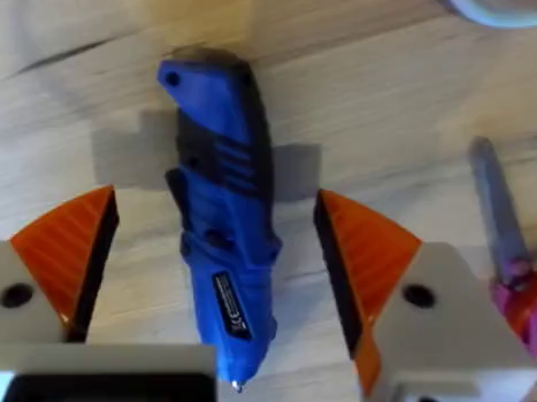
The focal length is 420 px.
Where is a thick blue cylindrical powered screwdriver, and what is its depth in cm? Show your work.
Location: (220, 218)
Edge pixels: (182, 222), (271, 215)
Size in pixels = √((271 − 182)² + (222 − 215)²) = 89 px
Physical size ≈ 4.8 cm
Distance from the camera = focal length × physical size / size in pixels = 420 × 4.8 / 89 = 22.7 cm
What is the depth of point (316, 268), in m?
0.28
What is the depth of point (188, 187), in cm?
21.8
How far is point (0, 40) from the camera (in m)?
0.22
